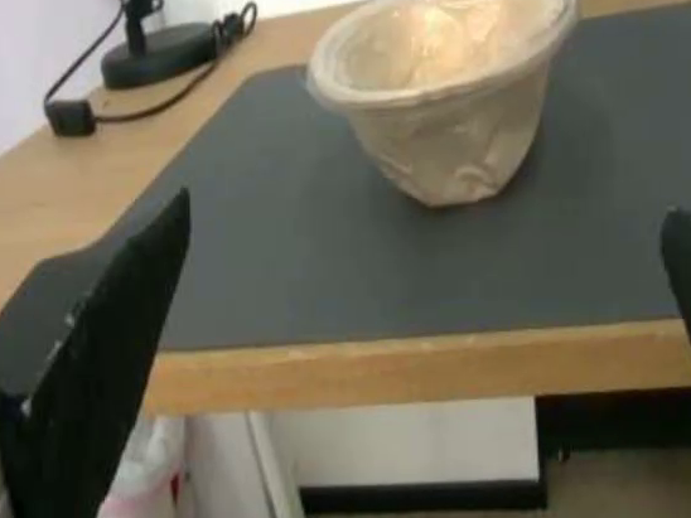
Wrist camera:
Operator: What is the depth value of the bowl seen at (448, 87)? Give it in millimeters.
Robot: Close to 267 mm.
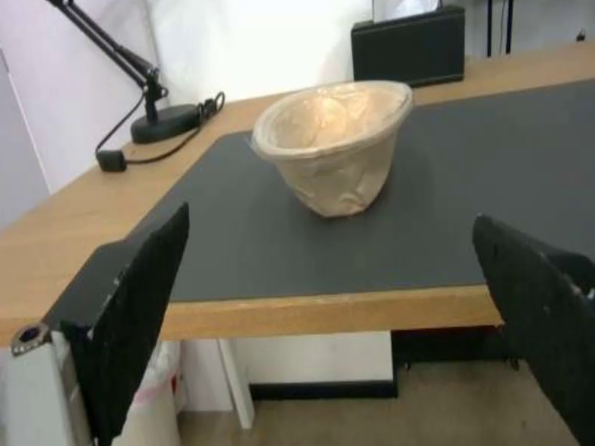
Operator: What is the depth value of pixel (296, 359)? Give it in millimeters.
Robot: Close to 1225 mm.
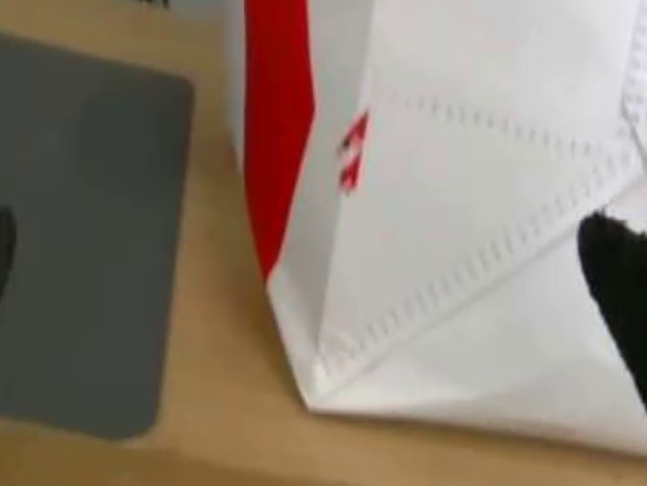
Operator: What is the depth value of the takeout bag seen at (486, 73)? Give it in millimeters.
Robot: Close to 241 mm.
